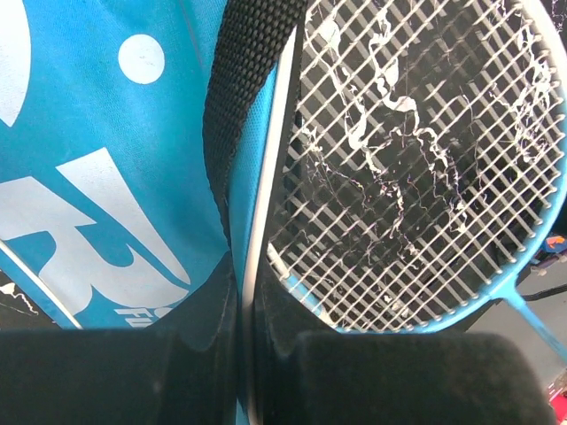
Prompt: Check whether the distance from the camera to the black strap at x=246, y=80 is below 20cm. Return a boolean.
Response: true

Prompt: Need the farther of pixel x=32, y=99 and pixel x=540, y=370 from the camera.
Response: Of pixel x=32, y=99 and pixel x=540, y=370, the one sitting further away is pixel x=540, y=370.

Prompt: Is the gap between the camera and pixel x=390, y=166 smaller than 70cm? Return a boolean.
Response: true

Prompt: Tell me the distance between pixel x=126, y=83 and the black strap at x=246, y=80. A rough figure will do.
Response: The distance from pixel x=126, y=83 to the black strap at x=246, y=80 is 13cm.

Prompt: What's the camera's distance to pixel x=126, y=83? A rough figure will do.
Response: Measured from the camera, pixel x=126, y=83 is 20cm away.

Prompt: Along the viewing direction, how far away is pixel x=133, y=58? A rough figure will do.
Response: The distance between the lens and pixel x=133, y=58 is 20cm.

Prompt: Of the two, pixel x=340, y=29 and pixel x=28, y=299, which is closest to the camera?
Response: Comparing how far pixel x=340, y=29 and pixel x=28, y=299 are from the camera, the nearer is pixel x=28, y=299.

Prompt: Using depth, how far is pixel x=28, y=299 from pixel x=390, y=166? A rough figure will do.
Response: Measured in 3D, the distance from pixel x=28, y=299 to pixel x=390, y=166 is 27cm.

